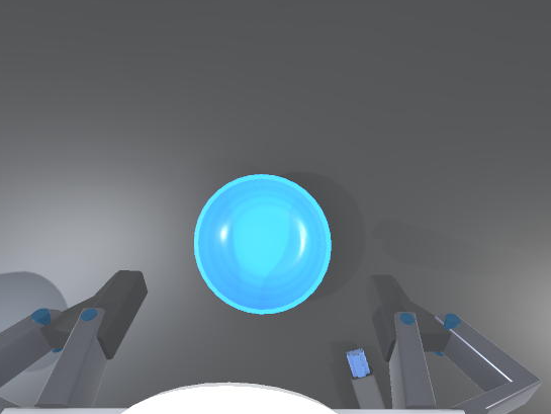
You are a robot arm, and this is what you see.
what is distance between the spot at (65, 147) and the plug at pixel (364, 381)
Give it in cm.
28.5 centimetres
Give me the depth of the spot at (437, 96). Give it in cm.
20.6 centimetres
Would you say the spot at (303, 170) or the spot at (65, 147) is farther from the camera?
The spot at (65, 147)
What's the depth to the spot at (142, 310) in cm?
24.4 centimetres
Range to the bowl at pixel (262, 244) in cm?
22.3 centimetres
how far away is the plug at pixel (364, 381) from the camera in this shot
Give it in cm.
20.1 centimetres
